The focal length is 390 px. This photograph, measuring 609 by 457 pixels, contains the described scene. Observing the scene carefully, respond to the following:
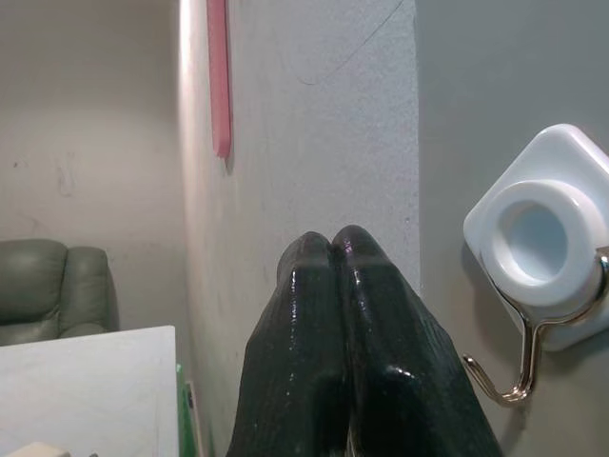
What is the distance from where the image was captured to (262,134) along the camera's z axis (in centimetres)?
37.5

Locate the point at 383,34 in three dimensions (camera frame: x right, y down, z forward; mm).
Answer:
(34, -82, 166)

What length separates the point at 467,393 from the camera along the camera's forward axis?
5.9cm

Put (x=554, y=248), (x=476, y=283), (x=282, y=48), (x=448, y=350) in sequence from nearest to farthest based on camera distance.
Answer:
(x=448, y=350) → (x=554, y=248) → (x=476, y=283) → (x=282, y=48)

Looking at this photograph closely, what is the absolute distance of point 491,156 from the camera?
0.111 meters

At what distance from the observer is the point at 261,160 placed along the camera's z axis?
383 mm

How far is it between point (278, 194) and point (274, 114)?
69mm

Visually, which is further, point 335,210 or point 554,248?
point 335,210

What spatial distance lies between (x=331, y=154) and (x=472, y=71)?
115 mm

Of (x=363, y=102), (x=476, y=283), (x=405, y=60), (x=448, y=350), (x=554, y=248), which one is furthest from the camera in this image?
(x=363, y=102)

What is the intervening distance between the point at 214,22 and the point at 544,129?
1.655 feet

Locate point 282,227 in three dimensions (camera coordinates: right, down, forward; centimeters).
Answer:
(-1.9, 0.2, 33.9)

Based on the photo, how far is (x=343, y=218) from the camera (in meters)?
0.215

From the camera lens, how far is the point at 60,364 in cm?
85.1

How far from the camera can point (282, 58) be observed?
0.977ft

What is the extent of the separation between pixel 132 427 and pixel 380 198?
23.05 inches

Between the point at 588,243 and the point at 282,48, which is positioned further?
the point at 282,48

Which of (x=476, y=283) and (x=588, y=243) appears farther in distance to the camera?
(x=476, y=283)

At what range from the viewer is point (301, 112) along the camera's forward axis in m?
0.270

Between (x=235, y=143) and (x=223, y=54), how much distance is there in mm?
116

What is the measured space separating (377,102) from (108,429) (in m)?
0.622

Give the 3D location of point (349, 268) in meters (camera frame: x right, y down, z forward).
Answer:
(0.009, 0.008, 0.074)

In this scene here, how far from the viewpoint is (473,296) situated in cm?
11.8
